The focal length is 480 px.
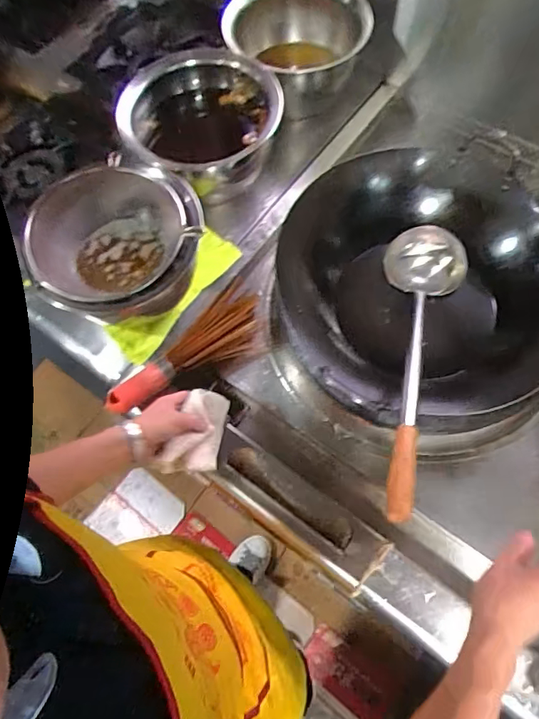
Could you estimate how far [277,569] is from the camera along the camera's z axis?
1385 millimetres

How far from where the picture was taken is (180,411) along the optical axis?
0.70 meters

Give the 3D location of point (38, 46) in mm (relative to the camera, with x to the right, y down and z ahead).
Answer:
(-537, -728, 1112)

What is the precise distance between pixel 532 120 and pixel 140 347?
38.45 inches

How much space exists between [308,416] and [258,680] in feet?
1.28

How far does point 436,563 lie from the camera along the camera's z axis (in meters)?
0.74

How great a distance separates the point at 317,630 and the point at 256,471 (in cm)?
83.2

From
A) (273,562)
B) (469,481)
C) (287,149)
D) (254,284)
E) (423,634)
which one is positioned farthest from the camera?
(273,562)

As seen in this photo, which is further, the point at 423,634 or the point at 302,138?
the point at 302,138

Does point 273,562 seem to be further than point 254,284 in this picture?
Yes

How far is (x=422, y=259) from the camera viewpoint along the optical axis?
825 millimetres

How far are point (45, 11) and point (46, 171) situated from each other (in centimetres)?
63.3

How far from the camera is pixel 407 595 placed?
26.25 inches

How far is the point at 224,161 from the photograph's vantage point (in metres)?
0.80

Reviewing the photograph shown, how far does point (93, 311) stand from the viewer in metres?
0.73

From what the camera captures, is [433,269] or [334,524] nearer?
[334,524]

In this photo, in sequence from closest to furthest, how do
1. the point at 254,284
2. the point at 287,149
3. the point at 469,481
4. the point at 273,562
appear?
the point at 469,481, the point at 254,284, the point at 287,149, the point at 273,562

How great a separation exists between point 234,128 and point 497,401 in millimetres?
743

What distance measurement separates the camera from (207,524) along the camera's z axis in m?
1.43

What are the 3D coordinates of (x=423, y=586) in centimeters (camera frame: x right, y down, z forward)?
(21.6, 31.8, 66.9)

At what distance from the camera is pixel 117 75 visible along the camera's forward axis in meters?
1.06

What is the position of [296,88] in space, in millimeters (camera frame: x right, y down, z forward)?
(54, -534, 938)

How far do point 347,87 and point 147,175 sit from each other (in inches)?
18.65
